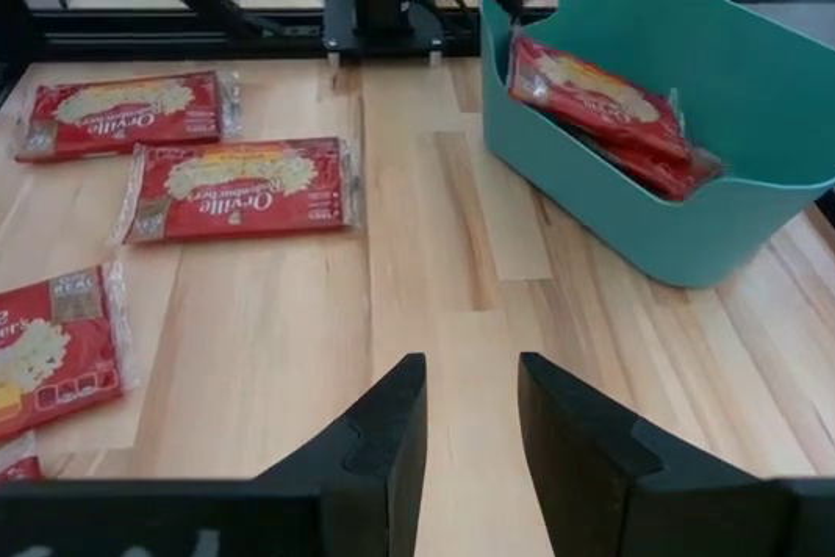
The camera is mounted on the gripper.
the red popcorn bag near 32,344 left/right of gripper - Left.
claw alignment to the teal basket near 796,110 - 27 centimetres to the right / 5 centimetres up.
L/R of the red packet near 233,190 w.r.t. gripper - Left.
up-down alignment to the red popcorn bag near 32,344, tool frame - 9 centimetres down.
